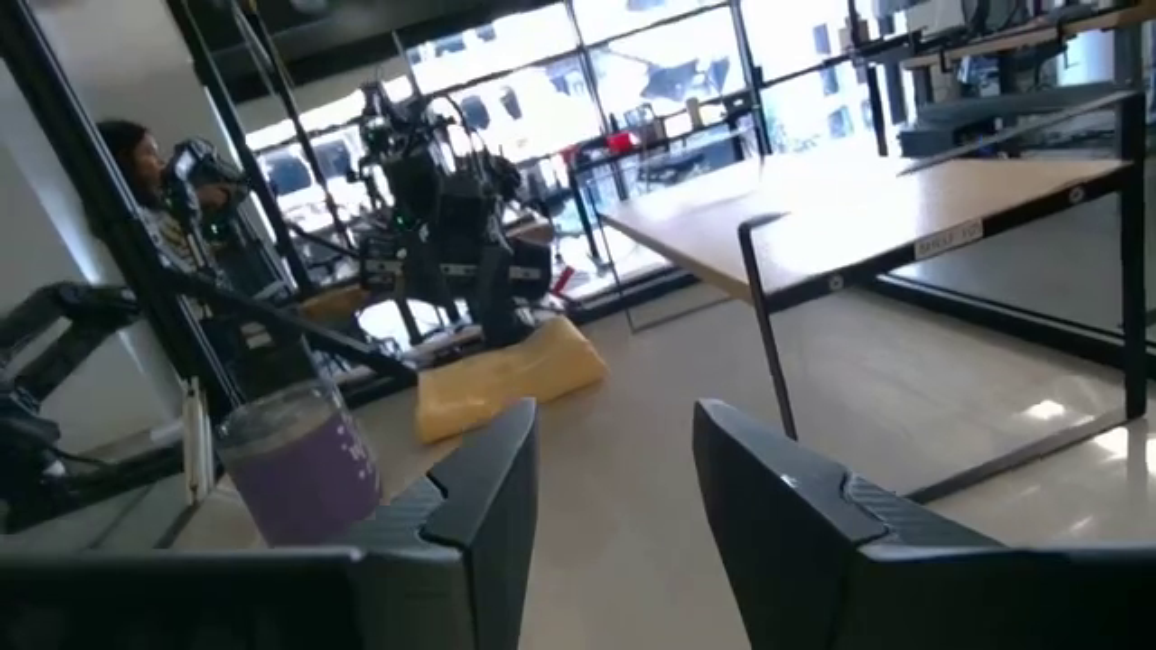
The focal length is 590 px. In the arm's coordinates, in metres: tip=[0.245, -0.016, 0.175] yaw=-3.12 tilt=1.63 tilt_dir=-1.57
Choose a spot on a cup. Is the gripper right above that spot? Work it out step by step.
Cup: at (291, 445)
Where the gripper would land: below the picture
Error right in the picture ≈ -0.267 m
Error up in the picture ≈ 0.297 m
Picture right, in the arm's axes = (cos(yaw), sin(yaw)) = (cos(-3.12), sin(-3.12)) = (-1.000, -0.022)
Picture up, in the arm's axes = (-sin(yaw), cos(yaw)) = (0.022, -1.000)
Move = error right × picture right + error up × picture up = -0.267 × (-1.000, -0.022) + 0.297 × (0.022, -1.000) = (0.274, -0.291) m
Target = tip + move = (0.245, -0.016) + (0.274, -0.291) = (0.519, -0.307) m
Distance to move = √(0.274² + (-0.291)²) = 0.400 m
Lined up (within 0.02 m)? 0.400 ≥ 0.02, so no
